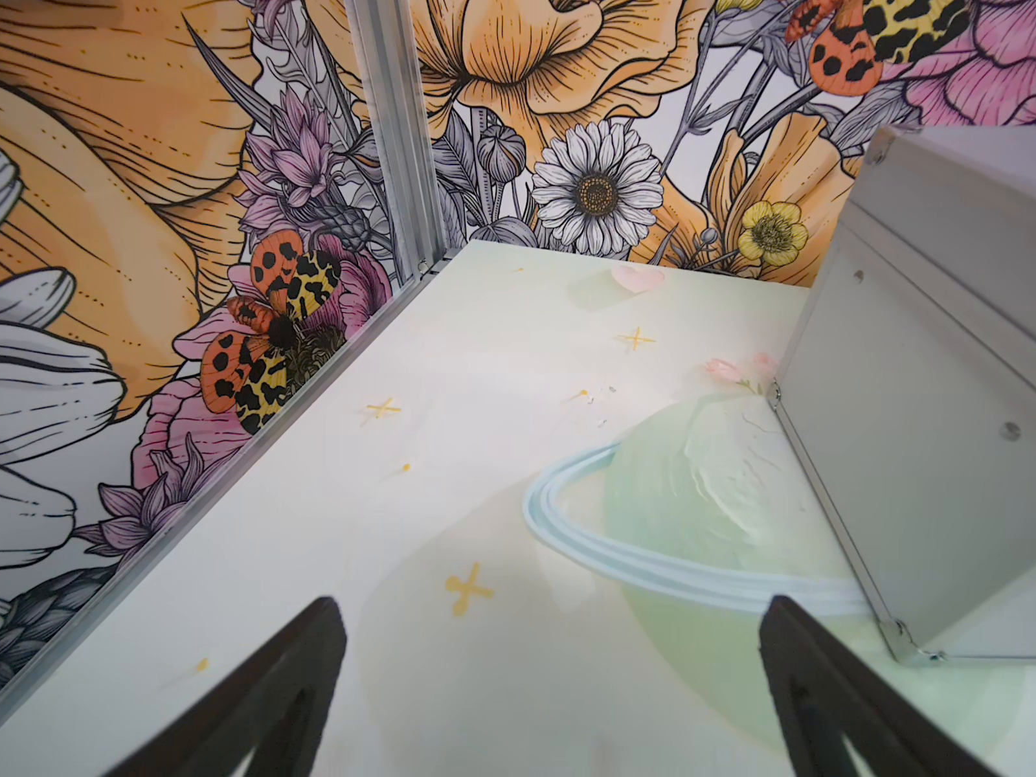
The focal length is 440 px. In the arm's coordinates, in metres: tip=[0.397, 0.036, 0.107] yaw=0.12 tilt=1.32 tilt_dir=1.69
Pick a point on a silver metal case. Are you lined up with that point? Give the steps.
Silver metal case: pixel (992, 403)
Where the gripper would land, going straight down: (557, 744)
Error right in the image ≈ 0.153 m
Error up in the image ≈ 0.071 m
Image right, in the arm's axes = (cos(yaw), sin(yaw)) = (cos(0.12), sin(0.12)) = (0.993, 0.120)
Image up, in the arm's axes = (-sin(yaw), cos(yaw)) = (-0.120, 0.993)
Move = error right × image right + error up × image up = 0.153 × (0.993, 0.120) + 0.071 × (-0.120, 0.993) = (0.143, 0.089) m
New position = tip + move = (0.397, 0.036) + (0.143, 0.089) = (0.540, 0.125) m
Distance to move = √(0.143² + 0.089²) = 0.168 m
Lined up (within 0.02 m)? 0.168 ≥ 0.02, so no
